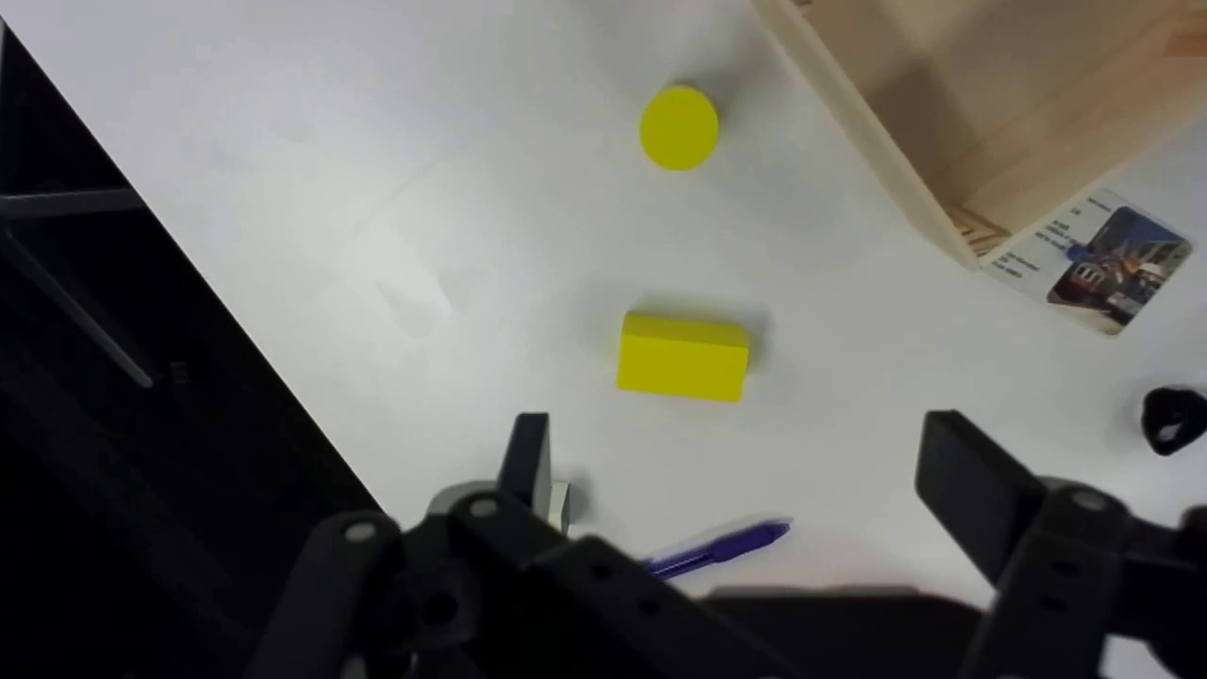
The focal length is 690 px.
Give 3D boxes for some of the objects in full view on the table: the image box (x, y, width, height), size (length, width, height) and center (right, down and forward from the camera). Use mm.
yellow rectangular block: [617, 313, 132, 89]; [58, 31, 29]; [38, 6, 333] mm

